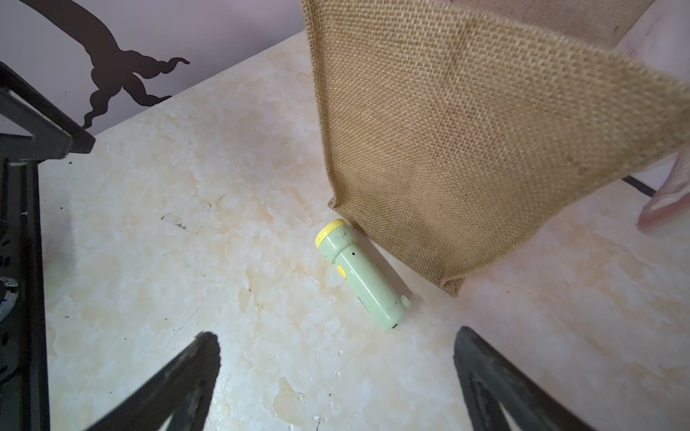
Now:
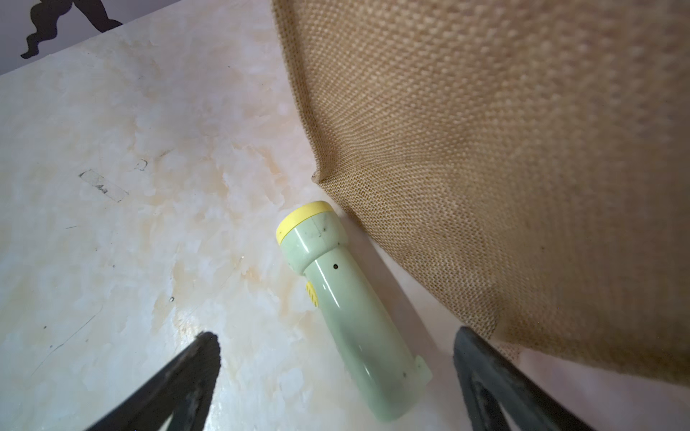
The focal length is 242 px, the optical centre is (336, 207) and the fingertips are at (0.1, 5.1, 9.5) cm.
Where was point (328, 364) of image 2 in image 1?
[354, 311]
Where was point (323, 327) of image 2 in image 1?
[348, 291]
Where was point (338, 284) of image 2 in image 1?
[356, 264]
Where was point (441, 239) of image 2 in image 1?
[408, 232]
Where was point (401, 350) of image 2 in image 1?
[393, 294]
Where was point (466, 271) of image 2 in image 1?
[423, 248]
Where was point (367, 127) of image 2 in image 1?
[362, 175]
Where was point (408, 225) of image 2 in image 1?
[390, 227]
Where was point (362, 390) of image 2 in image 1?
[375, 316]
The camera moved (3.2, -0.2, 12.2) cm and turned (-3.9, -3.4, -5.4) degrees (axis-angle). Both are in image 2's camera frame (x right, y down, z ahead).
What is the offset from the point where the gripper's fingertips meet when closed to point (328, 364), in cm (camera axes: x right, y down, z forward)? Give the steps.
Same point in image 1: (354, 311)
Lens distortion: small
Without the rotation = (354, 311) rotated by (3.9, 3.4, 5.4) degrees = (359, 294)
Parallax in y = 294 - 364 = -70 px
Pixels from centre = 294 - 207 = 87 px
Depth = (focal length × move down - pixels from centre × move ahead) / parallax = (242 × (-0.2) - 87 × 12.2) / (-70) = (-48.4 - 1061.4) / (-70) = -1109.8 / (-70) = 15.9 cm
Right of the camera ≈ -0.5 cm
Down from the camera ≈ 9.6 cm
From the fingertips = (right, down, depth) - fingertips = (-0.5, 9.6, 15.9) - (0.1, 5.1, 9.5) = (-0.6, 4.5, 6.4) cm
Would closing now pinch that exact spot? no
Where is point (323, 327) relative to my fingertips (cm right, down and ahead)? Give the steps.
Same point in image 1: (348, 291)
Lens distortion: small
Without the rotation = (348, 291) rotated by (3.9, 3.4, 5.4) degrees = (355, 275)
Parallax in y = 275 - 327 = -52 px
Pixels from centre = 275 - 207 = 68 px
Depth = (focal length × move down - pixels from centre × move ahead) / parallax = (242 × (-0.2) - 68 × 12.2) / (-52) = (-48.4 - 829.6) / (-52) = -878 / (-52) = 16.9 cm
Right of the camera ≈ -0.9 cm
Down from the camera ≈ 7.8 cm
From the fingertips = (right, down, depth) - fingertips = (-0.9, 7.8, 16.9) - (0.1, 5.1, 9.5) = (-1.0, 2.7, 7.4) cm
Would closing now pinch that exact spot? no
